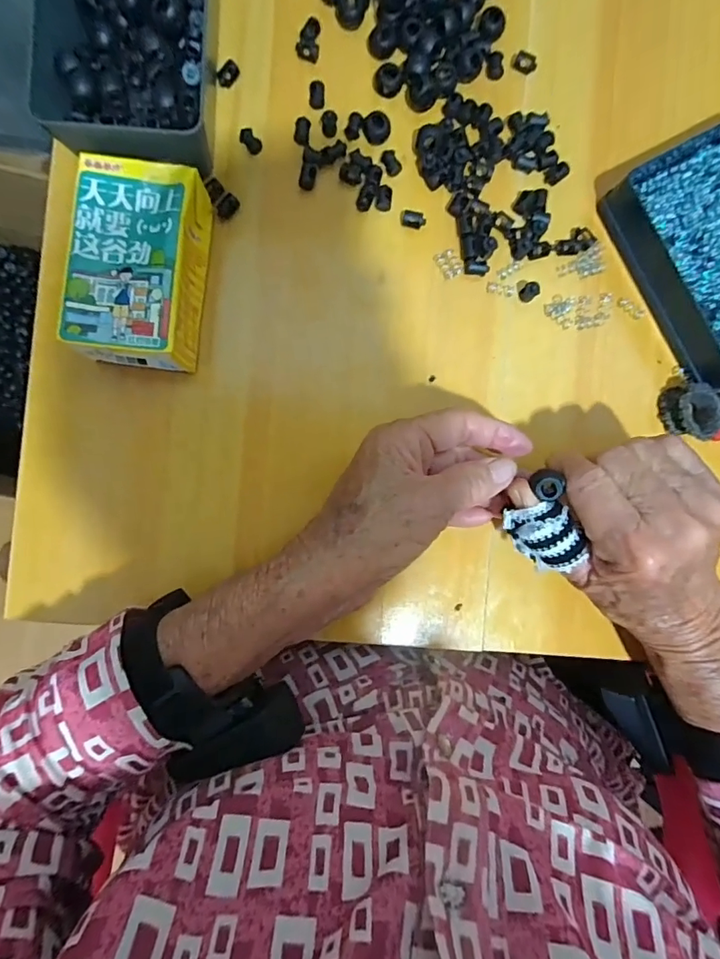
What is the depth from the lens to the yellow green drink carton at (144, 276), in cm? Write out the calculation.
Edges: (148, 162), (125, 366)
Physical span across the line of sight ≈ 12.0 cm
Span in the image = √((148 - 125)² + (366 - 162)²) = 205 px
Focal length ≈ 480 px
Distance = focal length × physical span / span in the image = 480 × 12.0 / 205 = 28.1 cm
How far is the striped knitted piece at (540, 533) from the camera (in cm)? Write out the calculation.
Edges: (504, 532), (583, 532)
Physical span across the line of sight ≈ 4.2 cm
Span in the image = 583 - 504 = 79 px
Distance = focal length × physical span / span in the image = 480 × 4.2 / 79 = 25.5 cm
